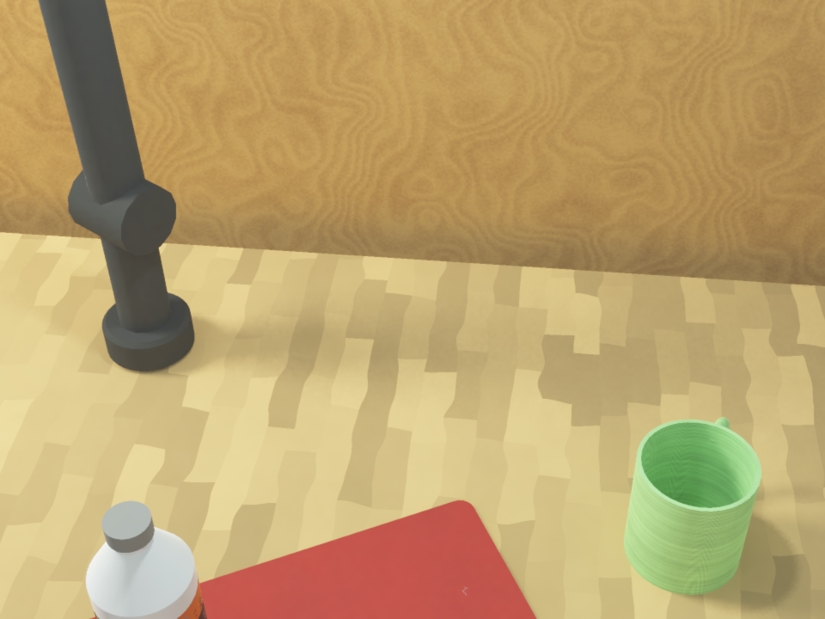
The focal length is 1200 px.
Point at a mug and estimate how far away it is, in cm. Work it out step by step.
Position in the image: (697, 479)
Edges: (679, 593), (705, 421)
Apparent span = sqrt((705 - 679)**2 + (593 - 421)**2) = 174 px
True span ~ 12.9 cm
Depth = focal length * true span / apparent span = 1200 * 12.9 / 174 = 89.0 cm
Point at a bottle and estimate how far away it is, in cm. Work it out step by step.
Position in the image: (143, 570)
Edges: (92, 560), (193, 560)
Apparent span = 193 - 92 = 101 px
True span ~ 6.3 cm
Depth = focal length * true span / apparent span = 1200 * 6.3 / 101 = 74.9 cm
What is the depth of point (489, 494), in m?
0.966
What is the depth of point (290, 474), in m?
0.986
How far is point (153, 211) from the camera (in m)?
0.991
